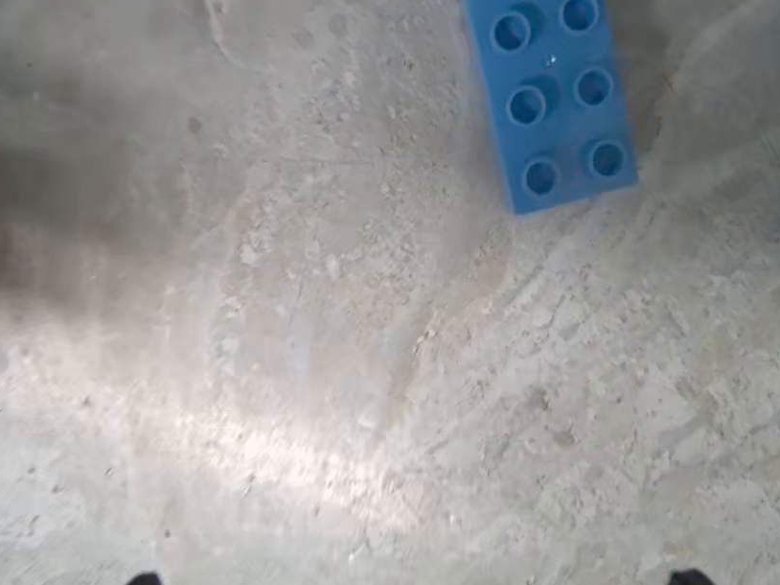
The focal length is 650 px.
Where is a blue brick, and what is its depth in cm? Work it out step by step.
Position in the image: (547, 53)
Opposite edges: (480, 73), (612, 42)
Size in pixels = √((612 - 480)² + (73 - 42)²) = 136 px
True size ≈ 3.1 cm
Distance = focal length × true size / size in pixels = 650 × 3.1 / 136 = 14.8 cm
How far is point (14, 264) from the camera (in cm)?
18.1
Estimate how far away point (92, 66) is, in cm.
17.2
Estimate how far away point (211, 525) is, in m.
0.192
